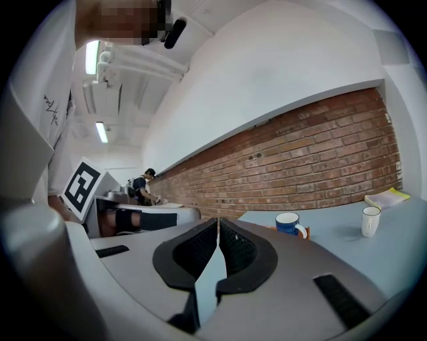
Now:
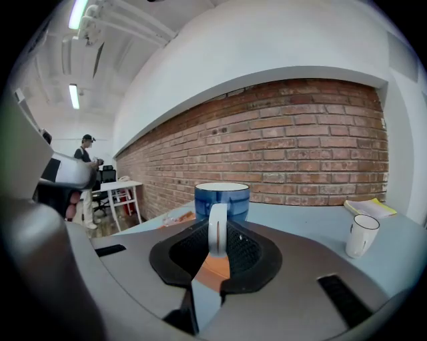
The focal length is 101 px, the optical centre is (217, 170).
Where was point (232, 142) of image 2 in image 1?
[267, 164]
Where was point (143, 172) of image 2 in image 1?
[183, 195]
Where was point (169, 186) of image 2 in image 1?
[213, 206]
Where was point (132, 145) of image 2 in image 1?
[168, 172]
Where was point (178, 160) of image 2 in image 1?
[220, 183]
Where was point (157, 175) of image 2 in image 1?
[200, 197]
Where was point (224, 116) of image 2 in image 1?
[256, 143]
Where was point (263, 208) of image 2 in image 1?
[300, 214]
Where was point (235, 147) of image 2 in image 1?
[271, 168]
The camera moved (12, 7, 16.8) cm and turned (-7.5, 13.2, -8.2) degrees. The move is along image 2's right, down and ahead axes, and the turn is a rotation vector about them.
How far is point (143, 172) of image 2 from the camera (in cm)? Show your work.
Same point in image 1: (183, 195)
Lens distortion: too large to triangulate
Depth ≈ 126.6 cm
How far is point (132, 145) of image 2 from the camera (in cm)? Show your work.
Same point in image 1: (168, 172)
Lens distortion: too large to triangulate
Depth ≈ 150.0 cm
